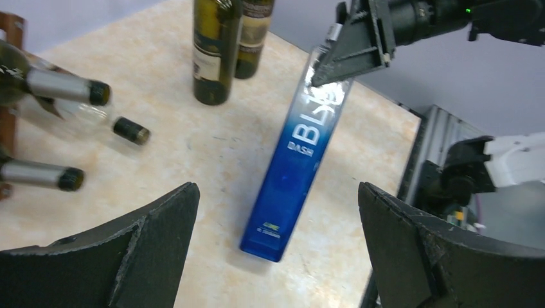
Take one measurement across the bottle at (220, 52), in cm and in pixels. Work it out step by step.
Real span ~ 7.1 cm
Endpoints: (193, 52), (237, 52)
Span in pixels = 237 - 193 = 44 px
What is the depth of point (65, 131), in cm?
43.6
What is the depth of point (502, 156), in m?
0.387
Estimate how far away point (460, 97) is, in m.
0.682
